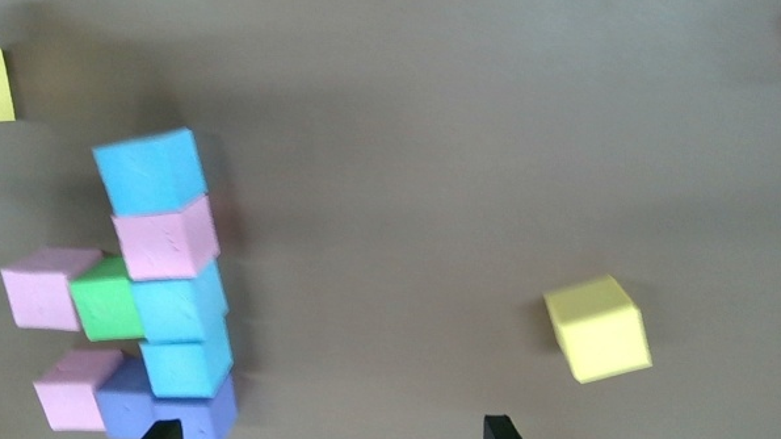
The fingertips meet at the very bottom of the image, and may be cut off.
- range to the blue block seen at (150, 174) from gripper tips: 32.9 cm.
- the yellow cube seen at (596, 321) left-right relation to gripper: Right.
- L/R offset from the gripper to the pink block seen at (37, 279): Left: 29.9 cm.
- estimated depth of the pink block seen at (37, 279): 47.6 cm.
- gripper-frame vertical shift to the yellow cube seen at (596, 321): Down: 3.7 cm.
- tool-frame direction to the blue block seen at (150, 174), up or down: Up.
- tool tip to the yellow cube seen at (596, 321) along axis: 25.4 cm.
